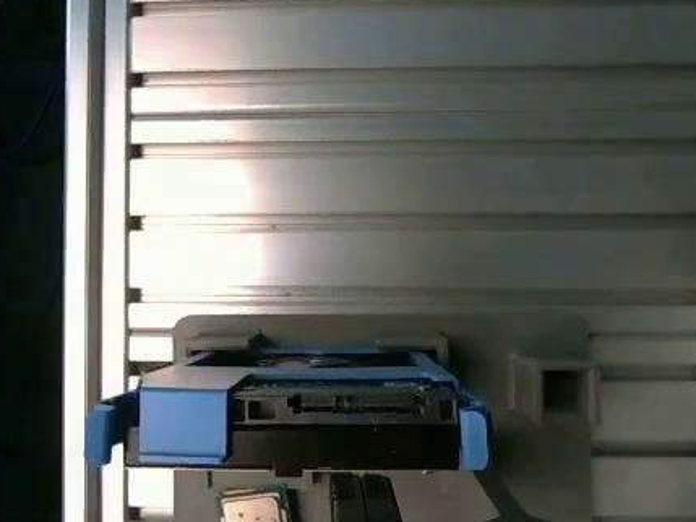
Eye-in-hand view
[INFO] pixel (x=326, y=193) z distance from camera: 34.8 cm
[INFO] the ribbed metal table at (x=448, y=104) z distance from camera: 34.8 cm
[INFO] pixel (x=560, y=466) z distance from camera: 33.8 cm
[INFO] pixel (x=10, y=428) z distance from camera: 115.4 cm
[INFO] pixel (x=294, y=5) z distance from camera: 35.0 cm
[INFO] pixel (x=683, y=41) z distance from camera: 34.7 cm
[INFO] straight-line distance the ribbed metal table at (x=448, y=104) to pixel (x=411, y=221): 6.6 cm
